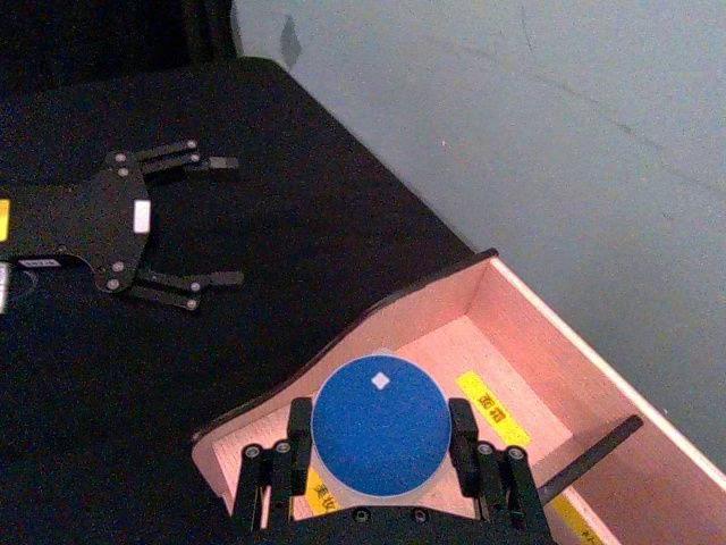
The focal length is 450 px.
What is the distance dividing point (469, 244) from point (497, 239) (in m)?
0.043

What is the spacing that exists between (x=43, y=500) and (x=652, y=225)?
0.427 m

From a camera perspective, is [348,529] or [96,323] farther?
[96,323]

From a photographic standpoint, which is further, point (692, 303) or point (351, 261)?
point (351, 261)

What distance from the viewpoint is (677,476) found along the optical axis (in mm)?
195

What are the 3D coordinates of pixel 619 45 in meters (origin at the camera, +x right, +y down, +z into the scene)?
(0.157, -0.137, 0.267)

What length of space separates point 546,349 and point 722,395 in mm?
155

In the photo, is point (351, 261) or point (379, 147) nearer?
point (351, 261)

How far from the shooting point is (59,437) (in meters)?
0.302

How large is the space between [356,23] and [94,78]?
19.12 inches

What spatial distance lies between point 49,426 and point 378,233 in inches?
12.46

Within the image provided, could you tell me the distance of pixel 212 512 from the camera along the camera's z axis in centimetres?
28.0

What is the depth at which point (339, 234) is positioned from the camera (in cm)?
45.6

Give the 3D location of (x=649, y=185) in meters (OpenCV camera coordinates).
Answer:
(0.185, -0.056, 0.283)

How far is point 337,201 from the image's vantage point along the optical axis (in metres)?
0.490

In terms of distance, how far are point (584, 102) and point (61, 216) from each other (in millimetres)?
331

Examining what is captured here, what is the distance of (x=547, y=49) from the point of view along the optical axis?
1.010ft

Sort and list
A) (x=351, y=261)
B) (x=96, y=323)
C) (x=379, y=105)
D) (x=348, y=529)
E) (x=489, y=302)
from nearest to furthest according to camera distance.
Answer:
(x=348, y=529) < (x=489, y=302) < (x=96, y=323) < (x=351, y=261) < (x=379, y=105)

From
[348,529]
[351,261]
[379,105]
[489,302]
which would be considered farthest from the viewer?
[379,105]

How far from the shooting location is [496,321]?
0.880 ft

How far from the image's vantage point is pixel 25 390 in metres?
0.323

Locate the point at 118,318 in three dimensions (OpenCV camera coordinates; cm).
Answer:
(-20.1, 3.8, 36.9)

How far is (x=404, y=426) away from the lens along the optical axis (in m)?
0.152
